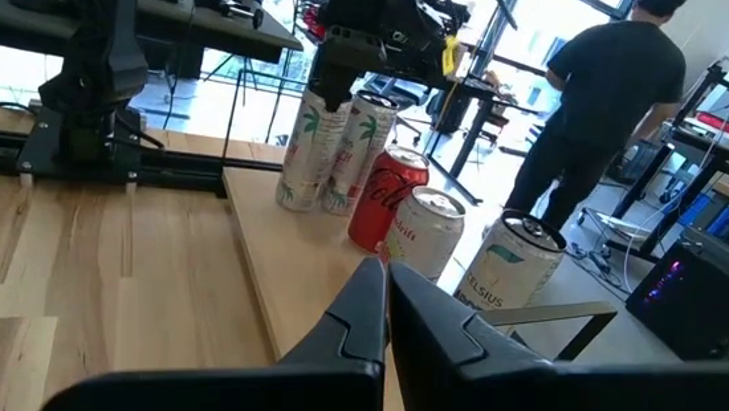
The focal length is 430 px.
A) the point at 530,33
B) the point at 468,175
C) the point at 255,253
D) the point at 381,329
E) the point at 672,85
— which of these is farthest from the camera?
the point at 530,33

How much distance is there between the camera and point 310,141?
0.487 metres

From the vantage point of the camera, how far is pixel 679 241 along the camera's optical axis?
7.921ft

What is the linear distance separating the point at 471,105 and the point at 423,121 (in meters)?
0.466

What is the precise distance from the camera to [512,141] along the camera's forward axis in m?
4.292

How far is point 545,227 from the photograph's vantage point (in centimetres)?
34.1

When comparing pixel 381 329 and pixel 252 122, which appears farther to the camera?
pixel 252 122

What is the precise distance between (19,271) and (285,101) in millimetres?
3126

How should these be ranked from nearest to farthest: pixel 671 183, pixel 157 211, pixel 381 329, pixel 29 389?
pixel 381 329 → pixel 29 389 → pixel 157 211 → pixel 671 183

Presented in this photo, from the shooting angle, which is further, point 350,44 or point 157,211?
point 157,211

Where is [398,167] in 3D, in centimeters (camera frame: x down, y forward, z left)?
(-4.1, 46.5, -3.6)

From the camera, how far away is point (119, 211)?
49.7 centimetres

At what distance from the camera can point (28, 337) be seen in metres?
0.331

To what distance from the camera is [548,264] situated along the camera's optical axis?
0.317 meters

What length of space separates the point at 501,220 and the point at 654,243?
3.318 metres

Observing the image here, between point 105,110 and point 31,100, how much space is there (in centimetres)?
24.3

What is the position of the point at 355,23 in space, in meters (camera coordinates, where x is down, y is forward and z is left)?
(-0.174, 0.408, 0.008)

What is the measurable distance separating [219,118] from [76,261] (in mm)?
2708

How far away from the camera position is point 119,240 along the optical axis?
455 millimetres

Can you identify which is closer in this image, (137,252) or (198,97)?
(137,252)

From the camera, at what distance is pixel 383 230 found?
1.615 ft

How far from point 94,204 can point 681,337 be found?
285.6 cm

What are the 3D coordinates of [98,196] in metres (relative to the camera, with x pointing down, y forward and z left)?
(-0.010, 0.504, 0.319)
